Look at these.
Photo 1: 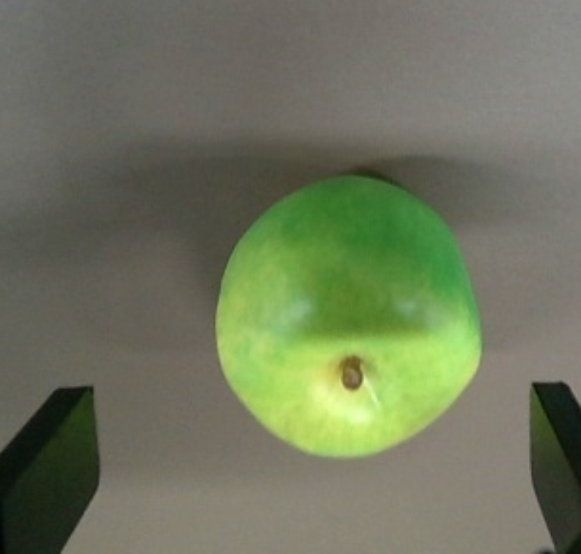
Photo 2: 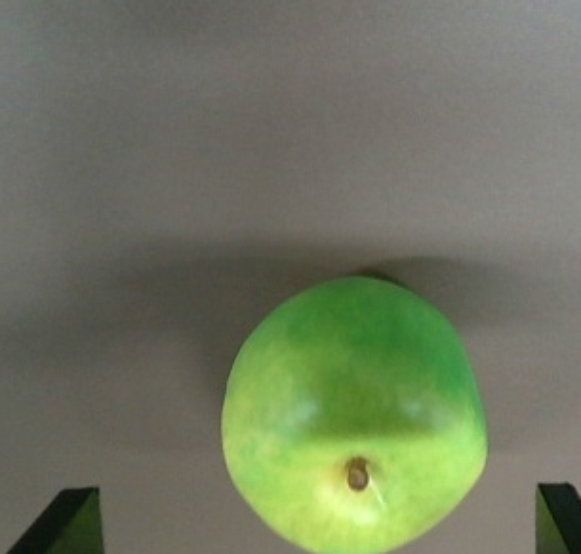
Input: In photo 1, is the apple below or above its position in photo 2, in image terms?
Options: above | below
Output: above
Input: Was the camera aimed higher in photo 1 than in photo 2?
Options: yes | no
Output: no
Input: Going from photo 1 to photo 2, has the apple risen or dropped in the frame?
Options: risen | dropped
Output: dropped
